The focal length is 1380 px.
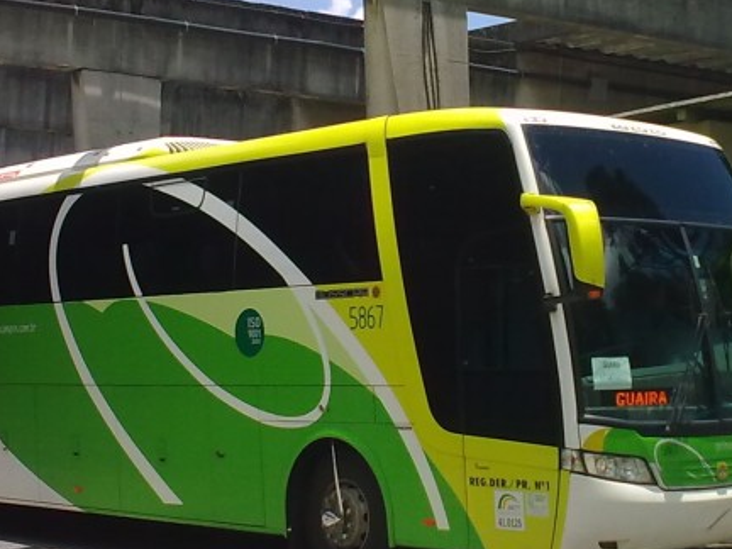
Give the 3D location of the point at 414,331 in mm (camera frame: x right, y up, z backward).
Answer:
(352, -415, -10050)

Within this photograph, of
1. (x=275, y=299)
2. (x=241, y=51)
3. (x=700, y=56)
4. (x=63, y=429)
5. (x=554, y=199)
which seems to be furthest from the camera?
(x=241, y=51)

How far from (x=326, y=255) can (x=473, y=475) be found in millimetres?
2178

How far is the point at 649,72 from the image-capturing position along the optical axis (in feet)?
72.6

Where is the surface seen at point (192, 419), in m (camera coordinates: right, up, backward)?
(-1.50, -1.25, -11.79)

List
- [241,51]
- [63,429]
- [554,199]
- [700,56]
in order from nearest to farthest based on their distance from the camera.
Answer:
1. [554,199]
2. [63,429]
3. [700,56]
4. [241,51]

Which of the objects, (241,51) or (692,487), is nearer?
(692,487)

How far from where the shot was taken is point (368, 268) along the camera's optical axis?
10.4 m

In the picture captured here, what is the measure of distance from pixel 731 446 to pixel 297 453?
3.32 metres

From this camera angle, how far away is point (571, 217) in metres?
8.72

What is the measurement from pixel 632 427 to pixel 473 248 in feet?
5.49

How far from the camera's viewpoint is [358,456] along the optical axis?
10550mm

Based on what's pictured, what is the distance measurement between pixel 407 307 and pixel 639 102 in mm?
13750

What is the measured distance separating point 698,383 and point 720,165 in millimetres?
1985

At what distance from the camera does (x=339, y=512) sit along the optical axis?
34.9 ft

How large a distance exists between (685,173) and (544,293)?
184cm

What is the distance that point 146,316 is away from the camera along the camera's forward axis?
1218 cm

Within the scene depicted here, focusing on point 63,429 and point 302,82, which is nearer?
point 63,429

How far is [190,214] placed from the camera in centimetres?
1186

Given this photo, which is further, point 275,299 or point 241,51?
point 241,51

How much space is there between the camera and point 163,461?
39.6 ft

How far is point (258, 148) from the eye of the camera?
449 inches

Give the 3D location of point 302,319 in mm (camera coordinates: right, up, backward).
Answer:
(-502, -355, -10843)
